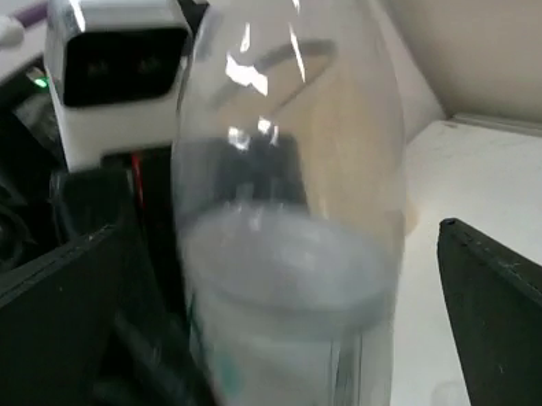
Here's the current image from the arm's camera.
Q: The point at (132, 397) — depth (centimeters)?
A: The camera is 16.3 centimeters from the point at (132, 397).
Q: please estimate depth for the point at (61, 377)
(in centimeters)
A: About 11.5 centimeters.
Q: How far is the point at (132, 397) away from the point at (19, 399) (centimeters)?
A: 6.8 centimeters or so.
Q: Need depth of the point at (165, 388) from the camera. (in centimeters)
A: Around 15.2 centimeters.
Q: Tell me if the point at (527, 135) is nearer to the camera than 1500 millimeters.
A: Yes.
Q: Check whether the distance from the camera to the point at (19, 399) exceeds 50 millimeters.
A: Yes.
